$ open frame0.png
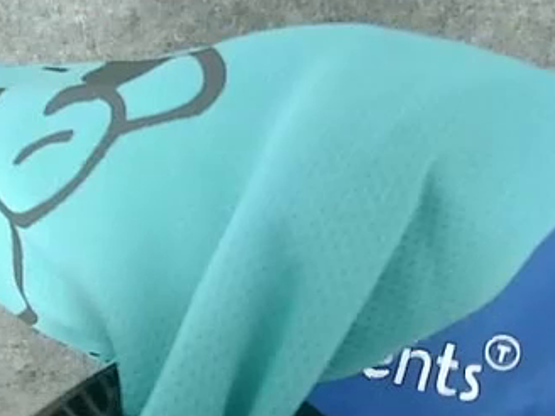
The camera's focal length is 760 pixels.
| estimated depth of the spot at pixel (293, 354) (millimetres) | 109 |
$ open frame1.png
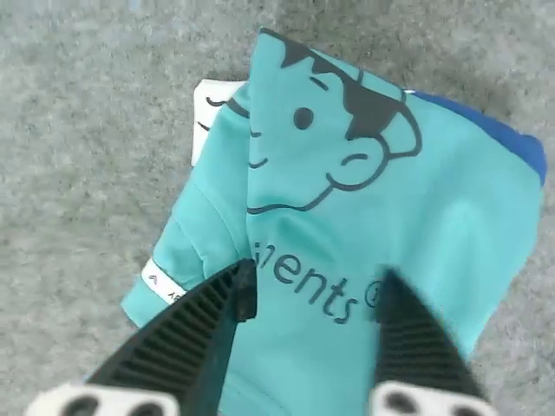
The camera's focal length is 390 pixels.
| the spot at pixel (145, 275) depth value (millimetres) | 200 |
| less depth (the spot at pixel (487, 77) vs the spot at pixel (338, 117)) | spot at pixel (338, 117) |
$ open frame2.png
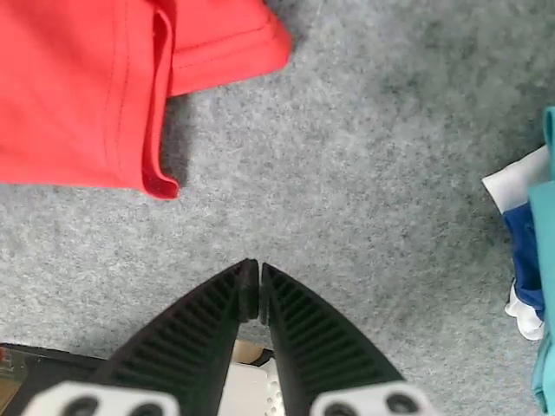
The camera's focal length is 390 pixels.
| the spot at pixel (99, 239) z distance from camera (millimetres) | 224 |
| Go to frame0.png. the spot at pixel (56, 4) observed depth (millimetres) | 333 |
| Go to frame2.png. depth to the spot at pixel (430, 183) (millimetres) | 199 |
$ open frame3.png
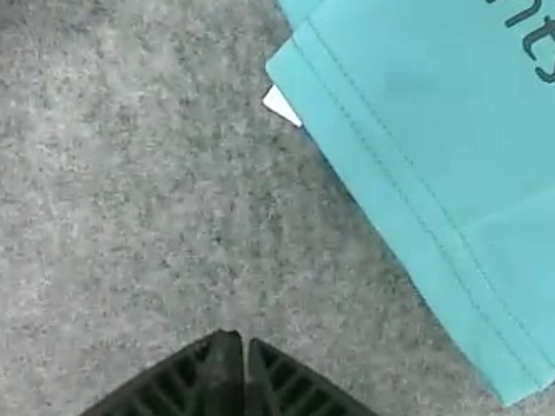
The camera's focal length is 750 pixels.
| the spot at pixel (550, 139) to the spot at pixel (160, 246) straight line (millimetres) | 129 |
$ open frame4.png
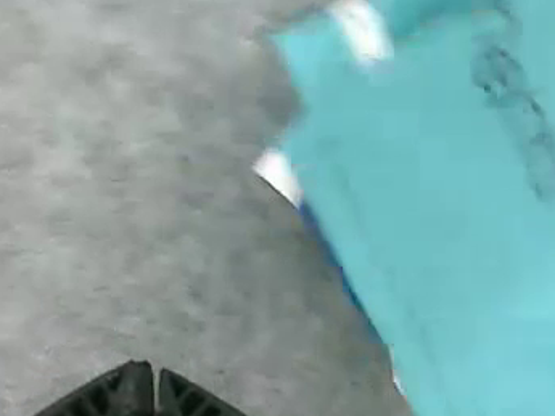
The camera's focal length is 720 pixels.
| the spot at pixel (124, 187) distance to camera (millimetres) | 245 |
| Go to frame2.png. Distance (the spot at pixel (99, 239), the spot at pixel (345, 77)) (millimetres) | 161 |
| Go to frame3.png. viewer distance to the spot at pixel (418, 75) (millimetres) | 200 |
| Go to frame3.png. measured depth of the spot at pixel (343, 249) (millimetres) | 260 |
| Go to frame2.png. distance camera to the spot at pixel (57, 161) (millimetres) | 201 |
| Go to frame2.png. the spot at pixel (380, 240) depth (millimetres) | 217 |
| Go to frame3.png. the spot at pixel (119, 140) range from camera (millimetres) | 249 |
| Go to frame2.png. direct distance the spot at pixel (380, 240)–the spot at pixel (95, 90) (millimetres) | 160 |
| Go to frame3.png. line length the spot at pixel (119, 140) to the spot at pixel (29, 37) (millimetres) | 42 |
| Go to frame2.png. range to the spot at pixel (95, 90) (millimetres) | 175 |
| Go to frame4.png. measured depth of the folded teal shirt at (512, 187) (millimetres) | 213 |
